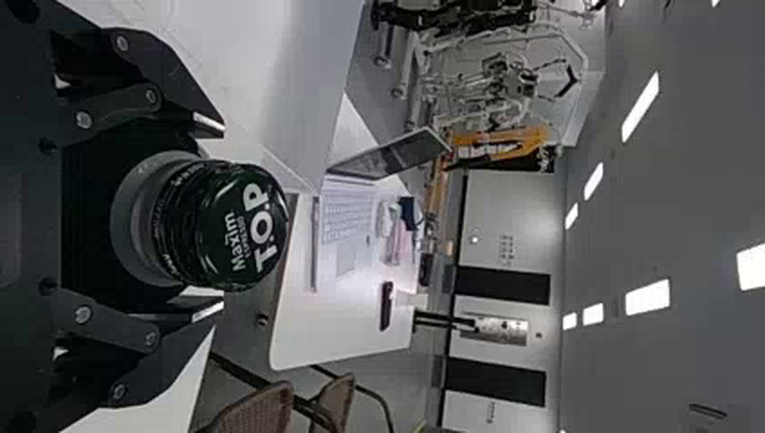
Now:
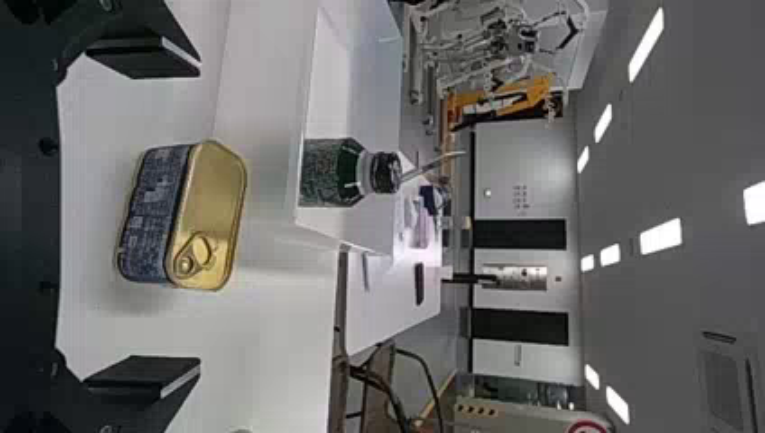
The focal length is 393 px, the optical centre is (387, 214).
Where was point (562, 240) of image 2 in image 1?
[545, 296]
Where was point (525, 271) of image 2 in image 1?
[506, 324]
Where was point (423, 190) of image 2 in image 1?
[402, 200]
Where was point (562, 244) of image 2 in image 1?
[545, 300]
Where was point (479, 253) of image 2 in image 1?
[459, 300]
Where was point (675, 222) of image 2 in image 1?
[664, 283]
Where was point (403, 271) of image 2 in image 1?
[366, 285]
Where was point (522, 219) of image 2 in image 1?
[507, 269]
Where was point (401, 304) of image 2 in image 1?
[359, 324]
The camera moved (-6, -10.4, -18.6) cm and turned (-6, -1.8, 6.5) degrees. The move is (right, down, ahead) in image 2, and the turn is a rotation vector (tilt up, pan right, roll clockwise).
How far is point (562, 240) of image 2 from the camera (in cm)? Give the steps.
Match in image 1: (545, 296)
Lens distortion: small
With the camera's turn undone = (545, 296) rotated by (6, 1.8, -6.5) degrees = (563, 236)
Parallax in y = 236 - 240 = -4 px, too small to triangulate
Estimated depth ~ 720.2 cm
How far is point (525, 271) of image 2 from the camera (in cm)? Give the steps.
Match in image 1: (506, 324)
Lens distortion: small
With the camera's turn undone = (506, 324) rotated by (6, 1.8, -6.5) degrees = (526, 267)
Parallax in y = 267 - 271 = -4 px, too small to triangulate
Estimated depth ~ 737.7 cm
